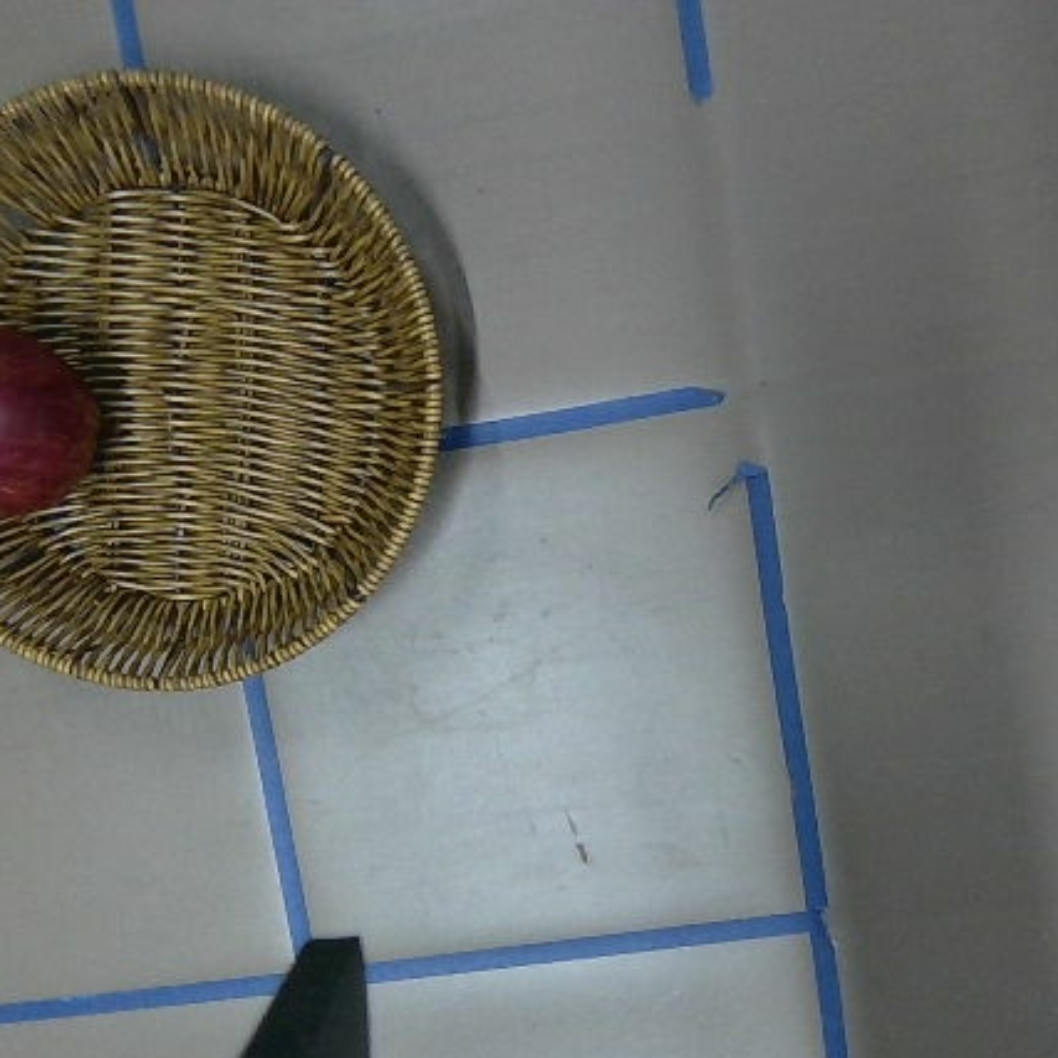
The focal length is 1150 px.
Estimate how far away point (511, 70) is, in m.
0.484
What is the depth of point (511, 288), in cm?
49.4
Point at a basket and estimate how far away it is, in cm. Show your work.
Location: (224, 372)
Edge pixels: (149, 73), (149, 690)
Apparent span = 690 - 73 = 617 px
Actual span ≈ 25.0 cm
Distance from the camera = focal length · actual span / apparent span = 1150 · 25.0 / 617 = 46.6 cm
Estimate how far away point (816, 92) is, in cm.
47.4
